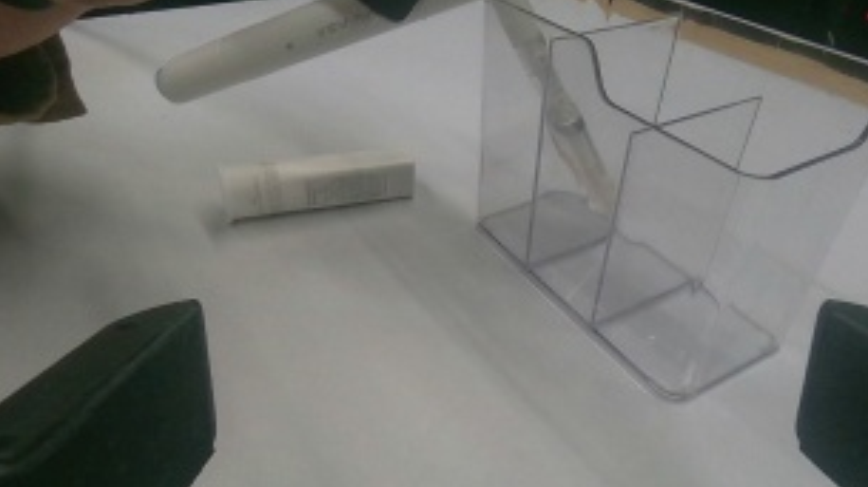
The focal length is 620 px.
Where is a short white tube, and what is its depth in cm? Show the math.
Position in the image: (317, 183)
Opposite edges: (224, 195), (413, 170)
Apparent span = sqrt((413 - 224)**2 + (195 - 170)**2) = 191 px
Physical span ~ 8.7 cm
Depth = focal length * physical span / apparent span = 620 * 8.7 / 191 = 28.2 cm
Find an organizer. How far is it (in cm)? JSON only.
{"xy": [690, 209], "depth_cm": 17.0}
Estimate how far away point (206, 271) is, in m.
0.258
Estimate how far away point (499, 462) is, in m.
0.187
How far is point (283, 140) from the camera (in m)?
0.349
